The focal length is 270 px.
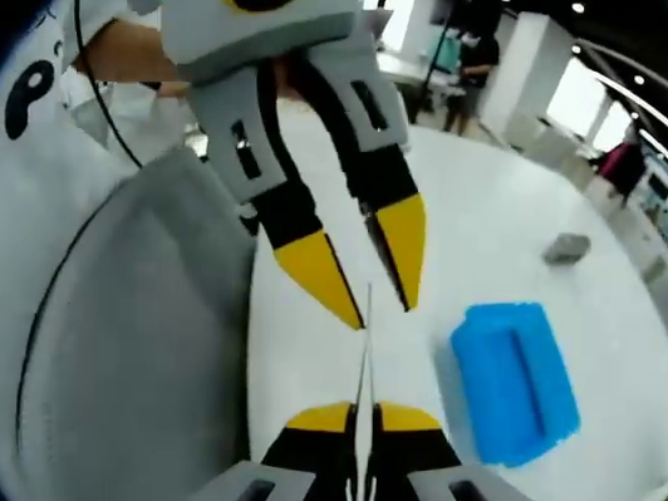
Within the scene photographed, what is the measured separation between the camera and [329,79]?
0.084 metres

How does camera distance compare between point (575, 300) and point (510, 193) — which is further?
point (510, 193)

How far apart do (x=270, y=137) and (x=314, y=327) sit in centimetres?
20.9

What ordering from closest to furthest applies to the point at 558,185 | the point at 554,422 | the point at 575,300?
the point at 554,422 < the point at 575,300 < the point at 558,185

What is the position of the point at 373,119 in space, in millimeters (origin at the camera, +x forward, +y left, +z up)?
(94, -14, 51)

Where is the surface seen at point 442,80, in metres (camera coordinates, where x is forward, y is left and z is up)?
(1.781, -0.862, 1.462)

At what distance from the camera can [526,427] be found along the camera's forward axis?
0.626 ft

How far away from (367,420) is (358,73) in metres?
0.251

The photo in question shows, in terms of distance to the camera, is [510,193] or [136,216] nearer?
[136,216]

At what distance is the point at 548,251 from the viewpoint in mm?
383

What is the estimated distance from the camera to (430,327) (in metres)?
0.277

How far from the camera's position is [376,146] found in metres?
0.092

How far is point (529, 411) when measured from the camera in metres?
0.204

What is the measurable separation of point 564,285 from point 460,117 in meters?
2.405

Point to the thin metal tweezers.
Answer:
(366, 353)

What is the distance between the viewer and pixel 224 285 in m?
0.268

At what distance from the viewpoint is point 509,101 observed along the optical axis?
284.0cm

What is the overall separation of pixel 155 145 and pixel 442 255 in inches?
34.38
